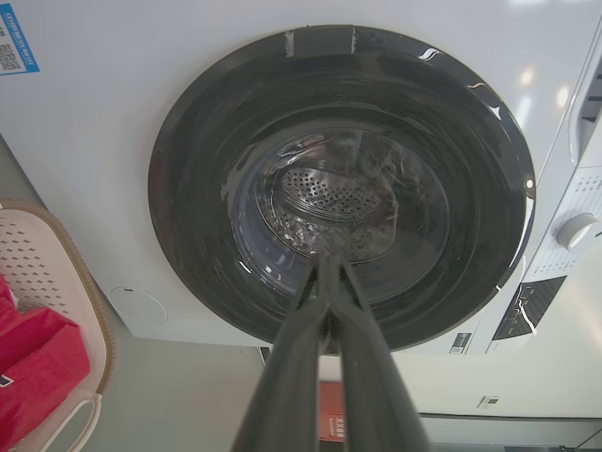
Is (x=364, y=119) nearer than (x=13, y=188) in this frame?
Yes

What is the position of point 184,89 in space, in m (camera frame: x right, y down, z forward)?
(-0.127, -0.148, 0.337)

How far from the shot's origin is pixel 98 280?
58.5 centimetres

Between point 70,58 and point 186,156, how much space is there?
15.9 cm

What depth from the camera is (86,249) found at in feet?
1.755

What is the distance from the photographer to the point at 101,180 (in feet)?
1.433

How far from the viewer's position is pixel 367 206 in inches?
17.15

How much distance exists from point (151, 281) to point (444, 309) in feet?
1.623

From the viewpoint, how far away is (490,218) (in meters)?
0.353

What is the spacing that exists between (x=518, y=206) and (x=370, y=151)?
0.611 ft

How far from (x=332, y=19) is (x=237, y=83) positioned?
0.353ft

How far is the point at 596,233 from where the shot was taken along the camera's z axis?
367 millimetres

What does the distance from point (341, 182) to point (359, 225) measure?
0.254ft

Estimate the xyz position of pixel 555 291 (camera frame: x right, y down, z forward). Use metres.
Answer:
(0.414, 0.108, 0.453)

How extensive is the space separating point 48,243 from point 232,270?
0.219 meters

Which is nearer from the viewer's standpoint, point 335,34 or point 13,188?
point 335,34

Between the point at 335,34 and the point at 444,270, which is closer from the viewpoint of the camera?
the point at 335,34

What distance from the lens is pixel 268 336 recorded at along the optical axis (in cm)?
52.6

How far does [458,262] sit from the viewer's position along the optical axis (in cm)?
40.7

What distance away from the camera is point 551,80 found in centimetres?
27.0

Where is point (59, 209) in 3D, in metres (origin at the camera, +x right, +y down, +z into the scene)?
(-0.367, -0.025, 0.487)
